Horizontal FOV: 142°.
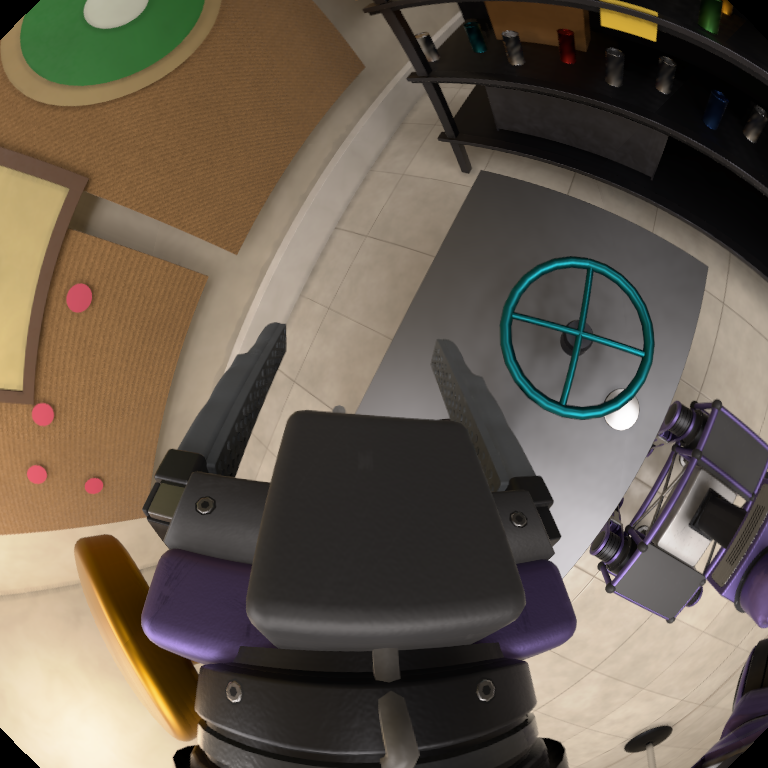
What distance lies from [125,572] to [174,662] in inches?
0.94

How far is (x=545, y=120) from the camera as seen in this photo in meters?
0.888

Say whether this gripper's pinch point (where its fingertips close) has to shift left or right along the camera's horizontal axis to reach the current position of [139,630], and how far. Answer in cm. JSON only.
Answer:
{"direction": "left", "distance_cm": 3.9}

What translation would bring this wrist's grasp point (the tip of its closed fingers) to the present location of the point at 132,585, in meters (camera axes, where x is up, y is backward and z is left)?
(-0.068, 0.123, 0.045)

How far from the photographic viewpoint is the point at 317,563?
2.8cm

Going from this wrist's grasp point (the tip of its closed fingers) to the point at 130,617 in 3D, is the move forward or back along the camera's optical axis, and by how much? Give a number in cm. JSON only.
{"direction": "back", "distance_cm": 13.0}

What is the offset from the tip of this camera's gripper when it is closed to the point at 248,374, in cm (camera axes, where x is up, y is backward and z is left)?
(-1.8, 5.6, 3.9)

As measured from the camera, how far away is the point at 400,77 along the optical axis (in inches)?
56.04

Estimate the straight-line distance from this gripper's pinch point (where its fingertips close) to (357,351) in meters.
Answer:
1.540

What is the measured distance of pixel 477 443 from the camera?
0.342 feet

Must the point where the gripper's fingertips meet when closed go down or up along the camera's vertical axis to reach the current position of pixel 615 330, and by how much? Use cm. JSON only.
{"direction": "up", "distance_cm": 8.3}

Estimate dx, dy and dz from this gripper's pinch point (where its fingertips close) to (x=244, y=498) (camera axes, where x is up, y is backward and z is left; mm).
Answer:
(-45, 110, 16)

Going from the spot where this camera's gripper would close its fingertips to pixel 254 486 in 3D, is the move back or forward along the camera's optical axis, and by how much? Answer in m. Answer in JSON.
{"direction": "back", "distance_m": 0.107}

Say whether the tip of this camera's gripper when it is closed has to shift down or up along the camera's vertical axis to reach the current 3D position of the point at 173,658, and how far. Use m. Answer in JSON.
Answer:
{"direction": "down", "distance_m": 0.081}

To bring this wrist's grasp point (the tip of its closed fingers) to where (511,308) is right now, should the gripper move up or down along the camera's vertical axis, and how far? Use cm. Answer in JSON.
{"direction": "up", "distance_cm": 9.5}

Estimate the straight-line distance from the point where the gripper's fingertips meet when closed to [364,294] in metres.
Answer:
1.614

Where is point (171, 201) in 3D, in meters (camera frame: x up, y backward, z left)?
(0.767, -0.930, 0.893)

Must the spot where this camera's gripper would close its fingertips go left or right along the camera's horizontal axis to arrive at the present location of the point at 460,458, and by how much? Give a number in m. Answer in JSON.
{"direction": "right", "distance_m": 0.024}
